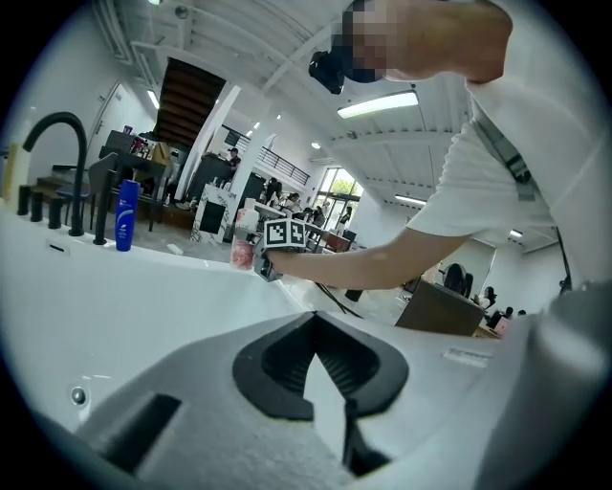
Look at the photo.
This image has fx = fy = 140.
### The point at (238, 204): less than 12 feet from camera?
yes

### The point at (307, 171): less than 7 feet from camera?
no

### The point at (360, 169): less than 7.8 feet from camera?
no

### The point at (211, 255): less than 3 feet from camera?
no

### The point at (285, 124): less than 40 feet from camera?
yes

